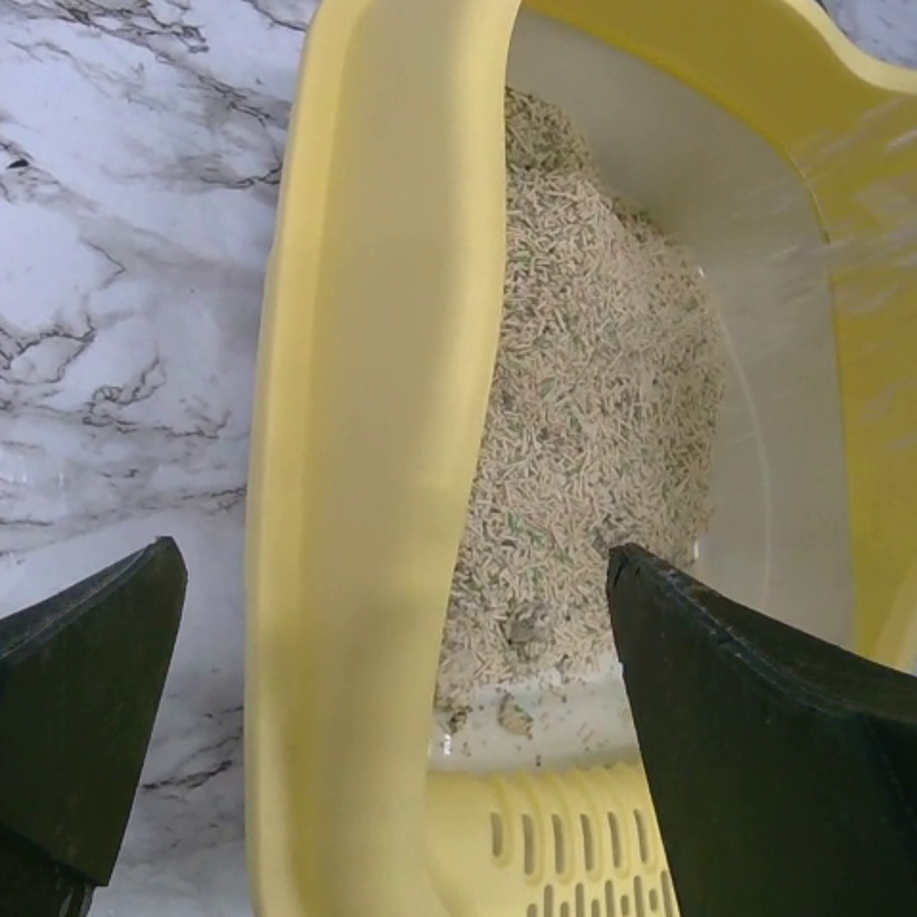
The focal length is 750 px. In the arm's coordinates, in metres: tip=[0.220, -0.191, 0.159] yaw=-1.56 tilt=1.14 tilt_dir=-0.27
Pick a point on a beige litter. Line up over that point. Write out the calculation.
Beige litter: pixel (607, 362)
Where the gripper would land: (279, 575)
Offset right in the picture ≈ 0.182 m
Offset up in the picture ≈ 0.107 m
Picture right, in the arm's axes = (cos(yaw), sin(yaw)) = (cos(-1.56), sin(-1.56)) = (0.011, -1.000)
Picture up, in the arm's axes = (-sin(yaw), cos(yaw)) = (1.000, 0.011)
Move = offset right * picture right + offset up * picture up = 0.182 * (0.011, -1.000) + 0.107 * (1.000, 0.011) = (0.109, -0.181) m
Target = tip + move = (0.220, -0.191) + (0.109, -0.181) = (0.329, -0.372) m
Length of the move = sqrt(0.109^2 + (-0.181)^2) = 0.211 m
Already lined up (within 0.02 m)? 0.211 >= 0.02, so no
